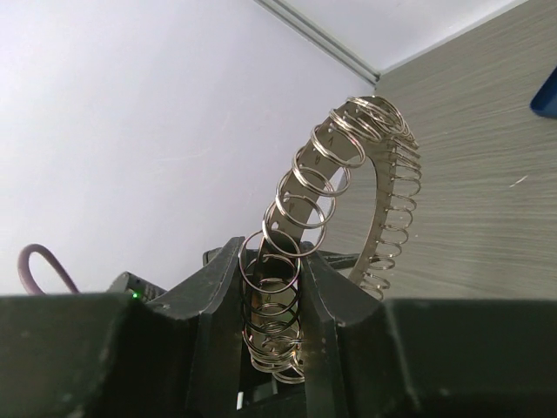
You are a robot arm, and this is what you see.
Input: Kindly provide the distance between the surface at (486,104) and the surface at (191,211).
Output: The distance of the surface at (486,104) from the surface at (191,211) is about 23.2 inches.
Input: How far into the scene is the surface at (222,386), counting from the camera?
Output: In this image, the depth of the surface at (222,386) is roughly 3.1 inches.
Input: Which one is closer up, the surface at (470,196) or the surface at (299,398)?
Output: Of the surface at (470,196) and the surface at (299,398), the camera is closer to the surface at (299,398).
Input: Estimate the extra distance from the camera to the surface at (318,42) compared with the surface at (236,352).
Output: Seen from the camera, the surface at (318,42) lies further off than the surface at (236,352) by about 29.5 inches.
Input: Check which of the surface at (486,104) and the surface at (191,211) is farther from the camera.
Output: Depth comparison of the surface at (486,104) and the surface at (191,211): the farther is the surface at (191,211).
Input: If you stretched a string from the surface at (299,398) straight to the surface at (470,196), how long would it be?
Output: The distance separating the surface at (299,398) and the surface at (470,196) is roughly 15.3 inches.
